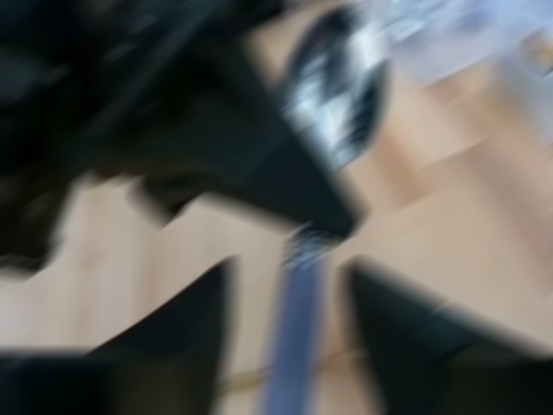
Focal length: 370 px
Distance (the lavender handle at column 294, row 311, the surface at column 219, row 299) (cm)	3.7
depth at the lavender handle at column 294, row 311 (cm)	11.0
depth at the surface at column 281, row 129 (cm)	11.5
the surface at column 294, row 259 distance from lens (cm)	11.9
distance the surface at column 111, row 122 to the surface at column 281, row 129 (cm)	4.9
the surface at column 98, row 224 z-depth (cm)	35.6
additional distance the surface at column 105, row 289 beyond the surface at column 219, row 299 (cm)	22.6
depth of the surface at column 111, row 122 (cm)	9.6
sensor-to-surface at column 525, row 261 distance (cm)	21.8
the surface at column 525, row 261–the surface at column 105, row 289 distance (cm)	30.1
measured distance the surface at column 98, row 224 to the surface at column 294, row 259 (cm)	29.7
